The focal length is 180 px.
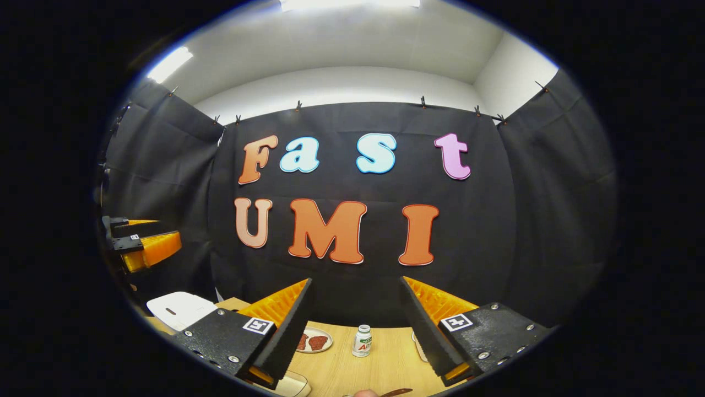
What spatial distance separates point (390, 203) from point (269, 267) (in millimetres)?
692

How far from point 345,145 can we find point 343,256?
1.821ft

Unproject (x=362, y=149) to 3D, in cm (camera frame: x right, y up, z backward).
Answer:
(4.1, 27.1, -75.5)

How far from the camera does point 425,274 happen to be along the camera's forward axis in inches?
24.71

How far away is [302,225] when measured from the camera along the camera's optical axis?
74.3cm

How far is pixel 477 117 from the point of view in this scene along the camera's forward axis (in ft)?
2.521

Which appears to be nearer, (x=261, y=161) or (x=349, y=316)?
(x=349, y=316)

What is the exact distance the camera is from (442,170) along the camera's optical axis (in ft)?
2.290

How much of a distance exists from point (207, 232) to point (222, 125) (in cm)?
94.3

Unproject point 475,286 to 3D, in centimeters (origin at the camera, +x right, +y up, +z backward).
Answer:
(55.8, -43.7, -57.2)

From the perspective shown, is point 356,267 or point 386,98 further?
point 386,98

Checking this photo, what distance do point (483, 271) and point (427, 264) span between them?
30.5 cm

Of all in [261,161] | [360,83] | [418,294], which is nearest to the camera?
[418,294]

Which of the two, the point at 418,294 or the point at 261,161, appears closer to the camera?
the point at 418,294

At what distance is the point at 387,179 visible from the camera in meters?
0.716

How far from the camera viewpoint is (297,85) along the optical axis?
103.1cm

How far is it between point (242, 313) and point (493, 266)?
91.5cm

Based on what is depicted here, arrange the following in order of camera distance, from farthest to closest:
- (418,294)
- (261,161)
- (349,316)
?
(261,161), (349,316), (418,294)

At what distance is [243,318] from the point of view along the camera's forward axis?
60 millimetres

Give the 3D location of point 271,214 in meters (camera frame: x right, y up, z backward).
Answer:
(-0.403, -0.064, -0.795)

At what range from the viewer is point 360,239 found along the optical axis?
2.252ft

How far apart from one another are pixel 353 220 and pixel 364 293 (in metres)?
0.351

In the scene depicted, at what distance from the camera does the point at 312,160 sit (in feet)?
2.595
